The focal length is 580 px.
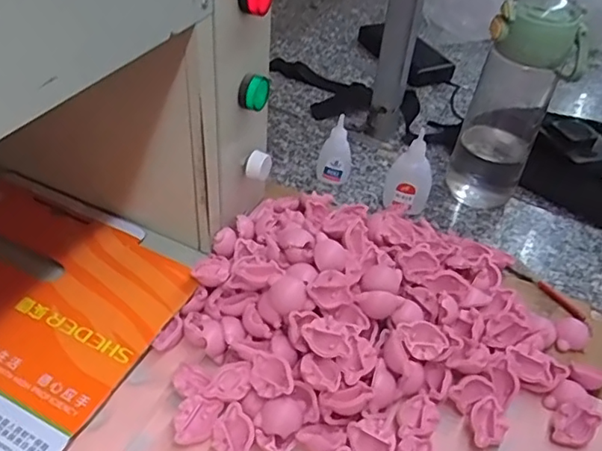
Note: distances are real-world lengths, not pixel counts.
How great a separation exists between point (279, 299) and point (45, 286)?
7.35 inches

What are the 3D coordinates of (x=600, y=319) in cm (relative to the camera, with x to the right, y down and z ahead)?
(25.4, 8.0, 49.3)

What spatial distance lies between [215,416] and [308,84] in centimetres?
47.6

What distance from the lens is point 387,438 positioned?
15.20 inches

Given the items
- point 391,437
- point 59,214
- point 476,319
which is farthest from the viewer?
point 59,214

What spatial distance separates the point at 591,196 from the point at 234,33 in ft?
1.356

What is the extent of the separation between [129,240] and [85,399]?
5.79 inches

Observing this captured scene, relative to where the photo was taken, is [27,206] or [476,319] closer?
[476,319]

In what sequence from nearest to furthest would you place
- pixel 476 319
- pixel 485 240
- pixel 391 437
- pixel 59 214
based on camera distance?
pixel 391 437 → pixel 476 319 → pixel 59 214 → pixel 485 240

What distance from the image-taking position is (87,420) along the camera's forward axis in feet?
1.249

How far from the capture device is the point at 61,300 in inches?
17.47

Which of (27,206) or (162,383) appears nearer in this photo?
(162,383)

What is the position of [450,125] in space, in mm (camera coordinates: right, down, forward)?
(177, -118, 690)

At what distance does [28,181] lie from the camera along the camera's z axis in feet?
1.784

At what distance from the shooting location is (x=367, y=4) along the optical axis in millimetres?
897

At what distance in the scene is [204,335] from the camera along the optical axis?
0.426m

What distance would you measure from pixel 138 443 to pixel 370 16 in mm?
726

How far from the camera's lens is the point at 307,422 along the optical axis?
1.307ft

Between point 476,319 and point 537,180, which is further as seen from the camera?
point 537,180

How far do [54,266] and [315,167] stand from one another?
274 mm

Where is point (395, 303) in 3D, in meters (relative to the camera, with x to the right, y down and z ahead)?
(0.070, 0.058, 0.430)

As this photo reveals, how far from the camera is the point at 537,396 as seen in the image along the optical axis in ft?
1.415

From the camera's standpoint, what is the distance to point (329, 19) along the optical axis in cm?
87.9
